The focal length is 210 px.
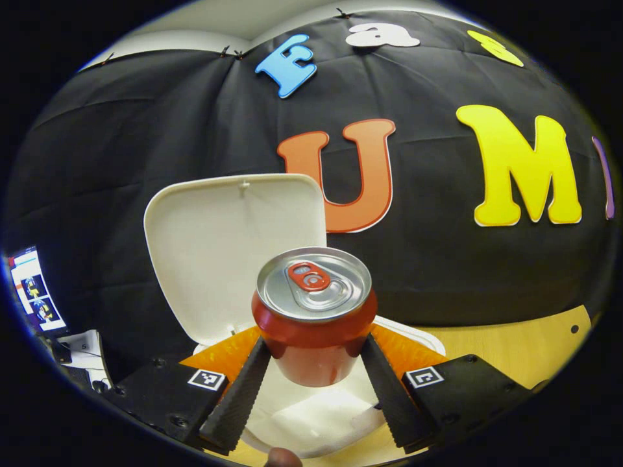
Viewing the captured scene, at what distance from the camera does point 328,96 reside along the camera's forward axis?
45.7 centimetres

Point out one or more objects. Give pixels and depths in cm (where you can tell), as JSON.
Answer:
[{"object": "bin", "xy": [321, 415]}, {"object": "pop can", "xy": [314, 317], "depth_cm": 8.0}, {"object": "lid", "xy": [233, 253], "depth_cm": 19.4}]

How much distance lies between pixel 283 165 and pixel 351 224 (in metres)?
0.262

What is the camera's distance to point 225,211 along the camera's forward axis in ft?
0.591

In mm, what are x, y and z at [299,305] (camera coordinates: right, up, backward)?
(-5, -35, -85)

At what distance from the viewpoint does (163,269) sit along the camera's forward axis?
0.149m

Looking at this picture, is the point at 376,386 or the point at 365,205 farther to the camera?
the point at 365,205

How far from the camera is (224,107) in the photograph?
58.7 centimetres

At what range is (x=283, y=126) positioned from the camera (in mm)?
538

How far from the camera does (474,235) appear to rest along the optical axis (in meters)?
0.337

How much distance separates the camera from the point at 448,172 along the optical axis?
343 millimetres

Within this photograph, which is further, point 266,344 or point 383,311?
point 383,311

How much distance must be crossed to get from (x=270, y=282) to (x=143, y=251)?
0.679 meters

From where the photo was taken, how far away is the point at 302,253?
11.1cm

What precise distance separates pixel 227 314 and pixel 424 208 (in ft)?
1.345

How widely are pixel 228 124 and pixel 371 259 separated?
671 millimetres

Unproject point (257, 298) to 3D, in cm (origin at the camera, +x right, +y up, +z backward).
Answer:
(-2.6, -3.5, -9.3)
